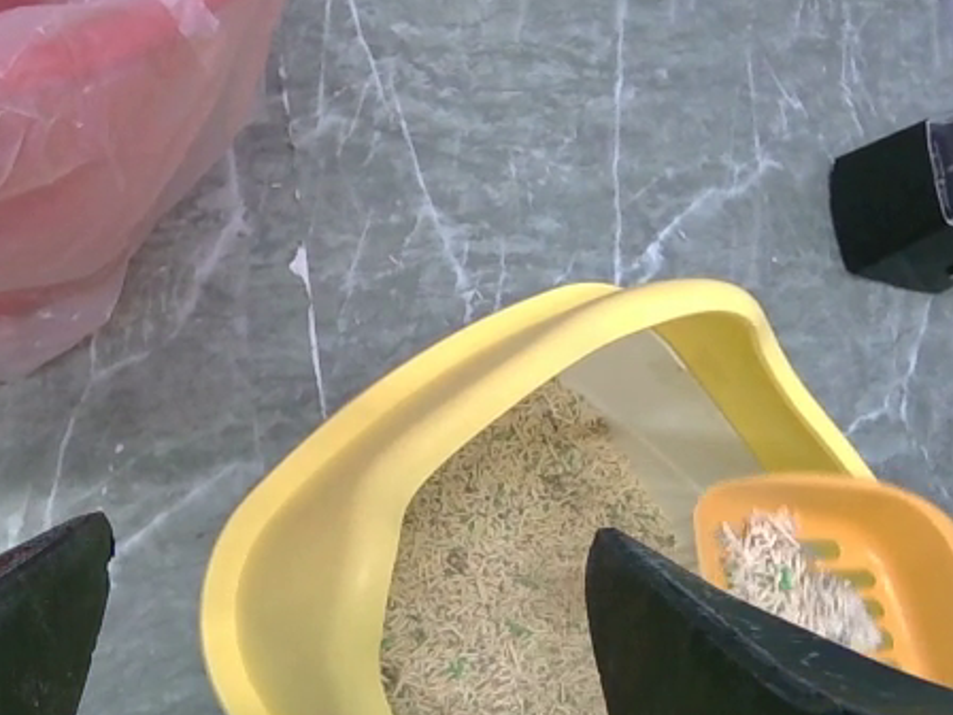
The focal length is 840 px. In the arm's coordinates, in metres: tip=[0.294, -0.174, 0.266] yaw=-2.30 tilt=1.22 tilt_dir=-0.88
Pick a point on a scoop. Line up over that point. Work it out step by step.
Scoop: at (924, 579)
Spot straight below the gripper: (191, 624)
Error right in the image: about 0.229 m
Error up in the image: about 0.014 m
Image right, in the arm's axes = (cos(yaw), sin(yaw)) = (cos(-2.30), sin(-2.30)) = (-0.666, -0.746)
Image up, in the arm's axes = (-sin(yaw), cos(yaw)) = (0.746, -0.666)
Move = error right * image right + error up * image up = 0.229 * (-0.666, -0.746) + 0.014 * (0.746, -0.666) = (-0.142, -0.180) m
New position = tip + move = (0.294, -0.174) + (-0.142, -0.180) = (0.152, -0.354) m
Length of the move = sqrt((-0.142)^2 + (-0.180)^2) = 0.229 m
Lined up already (within 0.02 m)? 0.229 >= 0.02, so no
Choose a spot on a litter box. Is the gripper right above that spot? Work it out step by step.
Litter box: at (677, 360)
Spot straight below the gripper: (191, 624)
Error right in the image: about 0.222 m
Error up in the image: about 0.134 m
Image right, in the arm's axes = (cos(yaw), sin(yaw)) = (cos(-2.30), sin(-2.30)) = (-0.666, -0.746)
Image up, in the arm's axes = (-sin(yaw), cos(yaw)) = (0.746, -0.666)
Move = error right * image right + error up * image up = 0.222 * (-0.666, -0.746) + 0.134 * (0.746, -0.666) = (-0.048, -0.255) m
New position = tip + move = (0.294, -0.174) + (-0.048, -0.255) = (0.246, -0.429) m
Length of the move = sqrt((-0.048)^2 + (-0.255)^2) = 0.259 m
Lined up (within 0.02 m)? 0.259 >= 0.02, so no
